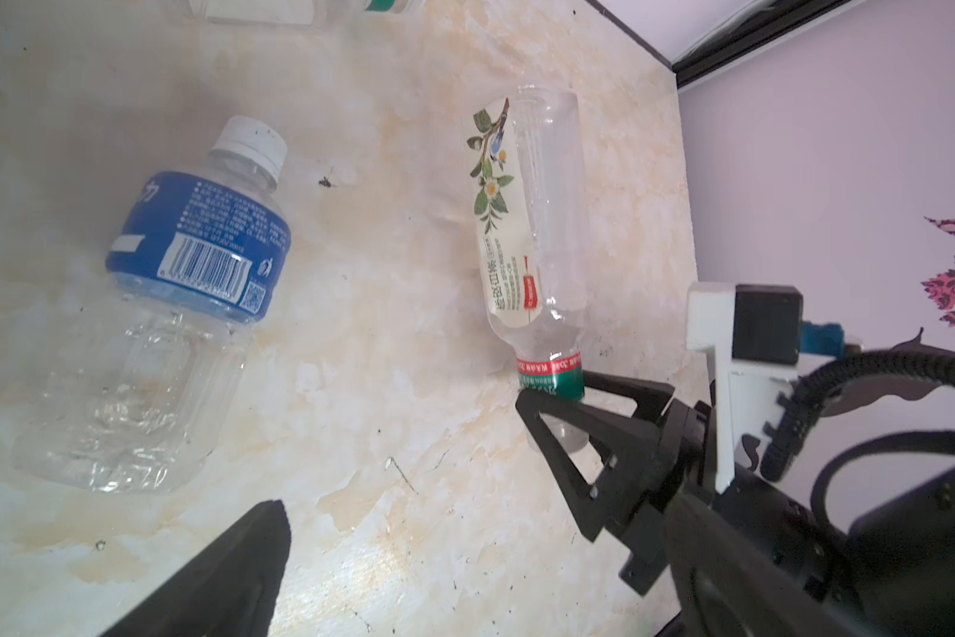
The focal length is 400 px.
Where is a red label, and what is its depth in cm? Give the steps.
Location: (557, 366)
Edge pixels: (518, 369), (580, 362)
Size in the image = √((580 − 518)² + (369 − 362)²) = 62 px
True size ≈ 3.8 cm
Distance from the camera = focal length × true size ÷ size in the image = 400 × 3.8 ÷ 62 = 24.5 cm
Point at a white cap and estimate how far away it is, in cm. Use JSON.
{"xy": [250, 139], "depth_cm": 19.7}
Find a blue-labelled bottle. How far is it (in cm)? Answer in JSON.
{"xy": [150, 359], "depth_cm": 20.0}
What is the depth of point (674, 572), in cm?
9.5
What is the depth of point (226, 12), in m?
0.239
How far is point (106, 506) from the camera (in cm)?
18.4
